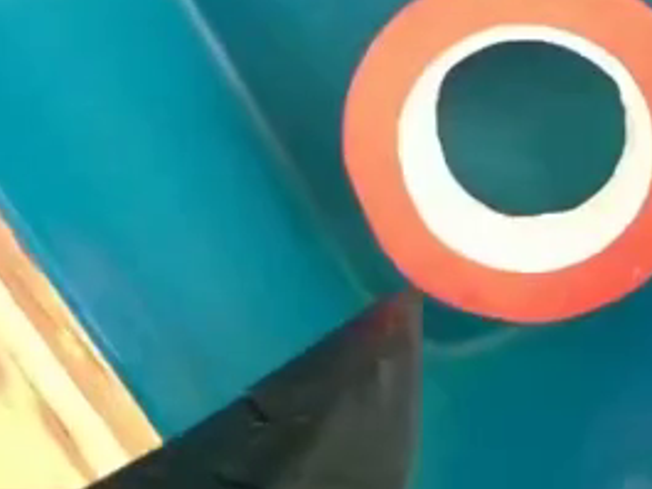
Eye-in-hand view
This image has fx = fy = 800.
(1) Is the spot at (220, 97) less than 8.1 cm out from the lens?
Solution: nope
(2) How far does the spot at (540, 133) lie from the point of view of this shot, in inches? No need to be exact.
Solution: 6 in
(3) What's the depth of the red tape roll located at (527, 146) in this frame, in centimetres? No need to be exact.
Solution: 16 cm
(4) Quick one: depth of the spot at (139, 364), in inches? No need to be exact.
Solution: 5 in
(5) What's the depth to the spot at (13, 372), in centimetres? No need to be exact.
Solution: 21 cm
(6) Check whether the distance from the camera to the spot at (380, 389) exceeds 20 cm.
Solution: nope
